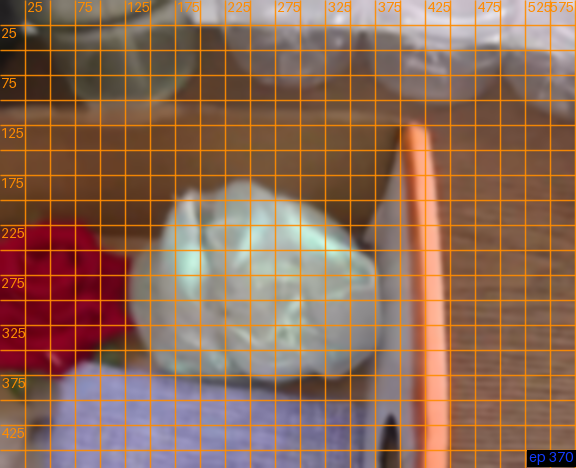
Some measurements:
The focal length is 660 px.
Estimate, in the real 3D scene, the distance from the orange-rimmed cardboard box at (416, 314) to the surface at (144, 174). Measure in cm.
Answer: around 10.1cm
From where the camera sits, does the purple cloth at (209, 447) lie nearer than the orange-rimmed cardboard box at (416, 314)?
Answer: no
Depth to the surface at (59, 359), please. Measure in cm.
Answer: around 20.0cm
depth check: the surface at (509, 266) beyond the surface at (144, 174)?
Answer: yes
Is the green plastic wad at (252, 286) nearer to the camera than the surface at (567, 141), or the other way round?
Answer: the green plastic wad at (252, 286)
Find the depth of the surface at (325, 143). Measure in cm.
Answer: around 19.4cm
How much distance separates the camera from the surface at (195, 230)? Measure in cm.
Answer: around 18.9cm
